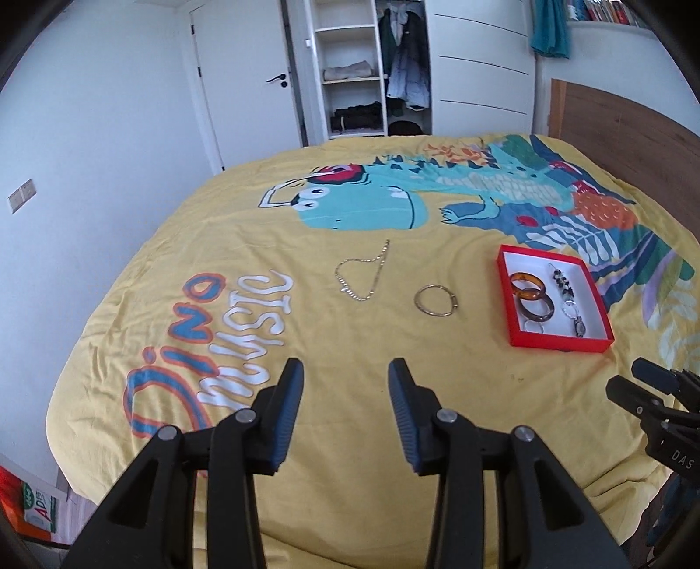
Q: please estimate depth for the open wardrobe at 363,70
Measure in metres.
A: 1.223m
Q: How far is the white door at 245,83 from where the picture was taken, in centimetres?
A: 147.8cm
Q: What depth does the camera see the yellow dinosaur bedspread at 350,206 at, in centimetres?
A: 65.8cm
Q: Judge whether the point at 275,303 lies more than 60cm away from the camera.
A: nope
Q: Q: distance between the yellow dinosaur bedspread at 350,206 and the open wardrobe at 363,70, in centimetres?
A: 128.7cm
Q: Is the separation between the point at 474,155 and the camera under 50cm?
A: nope
